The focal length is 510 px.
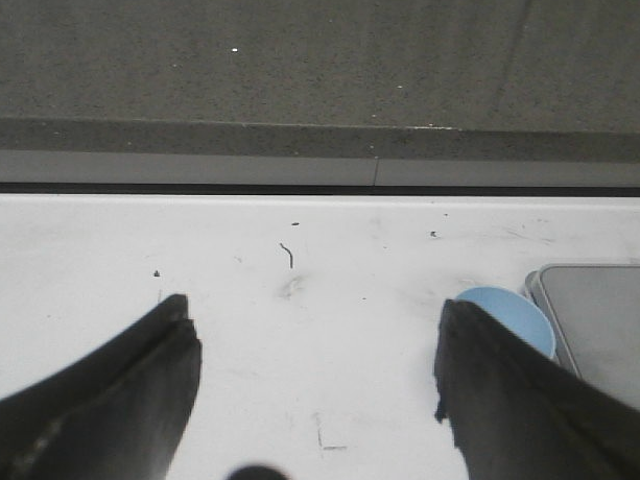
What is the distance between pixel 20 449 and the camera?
0.206ft

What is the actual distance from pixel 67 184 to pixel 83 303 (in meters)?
0.167

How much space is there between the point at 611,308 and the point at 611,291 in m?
0.019

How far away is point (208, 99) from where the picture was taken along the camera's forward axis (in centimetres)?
52.6

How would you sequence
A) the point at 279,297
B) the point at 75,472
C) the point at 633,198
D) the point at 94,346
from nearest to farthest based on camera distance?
the point at 75,472
the point at 94,346
the point at 279,297
the point at 633,198

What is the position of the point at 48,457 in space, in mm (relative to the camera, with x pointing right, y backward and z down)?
(-33, -65, 27)

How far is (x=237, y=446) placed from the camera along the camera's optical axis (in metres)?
0.384

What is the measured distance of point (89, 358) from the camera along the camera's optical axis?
0.281ft

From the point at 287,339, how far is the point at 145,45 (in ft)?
1.287

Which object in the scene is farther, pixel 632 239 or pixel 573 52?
pixel 573 52

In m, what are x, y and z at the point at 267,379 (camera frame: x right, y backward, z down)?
(-0.042, -0.421, 0.112)

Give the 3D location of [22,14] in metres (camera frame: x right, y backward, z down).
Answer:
(-0.376, -0.642, -0.285)

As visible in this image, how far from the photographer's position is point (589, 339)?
414mm

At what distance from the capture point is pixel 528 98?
0.558 m

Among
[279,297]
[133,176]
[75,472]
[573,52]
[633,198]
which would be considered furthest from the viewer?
[573,52]

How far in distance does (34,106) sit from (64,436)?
0.524 meters

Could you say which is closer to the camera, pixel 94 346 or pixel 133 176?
pixel 94 346

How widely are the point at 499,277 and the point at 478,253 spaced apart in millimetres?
34

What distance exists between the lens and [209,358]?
431 mm

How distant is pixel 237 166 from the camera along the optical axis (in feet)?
1.806

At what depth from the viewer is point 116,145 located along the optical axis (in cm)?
51.8

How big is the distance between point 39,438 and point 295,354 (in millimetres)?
380

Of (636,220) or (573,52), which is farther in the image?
(573,52)
